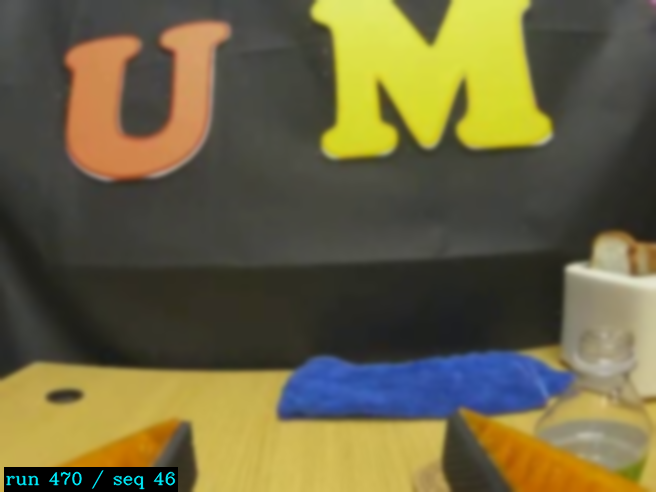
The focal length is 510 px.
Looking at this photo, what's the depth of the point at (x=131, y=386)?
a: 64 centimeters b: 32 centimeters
a
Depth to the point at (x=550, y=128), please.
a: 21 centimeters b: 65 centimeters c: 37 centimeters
b
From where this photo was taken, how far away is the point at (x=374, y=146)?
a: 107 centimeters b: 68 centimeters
b
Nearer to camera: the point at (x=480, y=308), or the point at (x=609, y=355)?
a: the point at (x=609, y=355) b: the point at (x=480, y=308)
a
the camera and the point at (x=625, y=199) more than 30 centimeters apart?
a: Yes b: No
a
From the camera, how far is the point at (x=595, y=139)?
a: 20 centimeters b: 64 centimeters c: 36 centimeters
b
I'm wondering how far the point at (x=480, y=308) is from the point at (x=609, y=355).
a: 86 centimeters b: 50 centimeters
b
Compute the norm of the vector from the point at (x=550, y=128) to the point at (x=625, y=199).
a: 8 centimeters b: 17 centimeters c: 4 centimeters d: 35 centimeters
b
